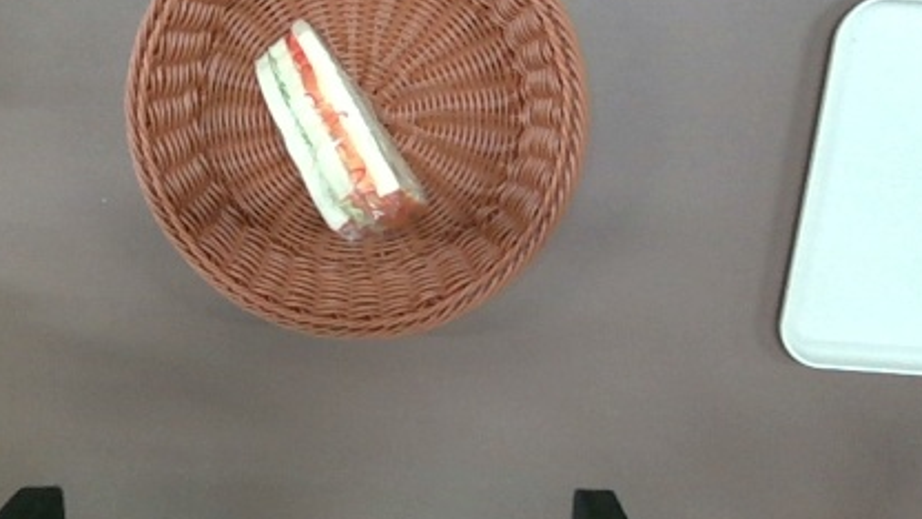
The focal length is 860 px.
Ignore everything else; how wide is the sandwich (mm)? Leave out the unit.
56

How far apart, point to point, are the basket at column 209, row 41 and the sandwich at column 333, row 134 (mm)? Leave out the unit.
131

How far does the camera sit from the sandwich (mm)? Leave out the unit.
502

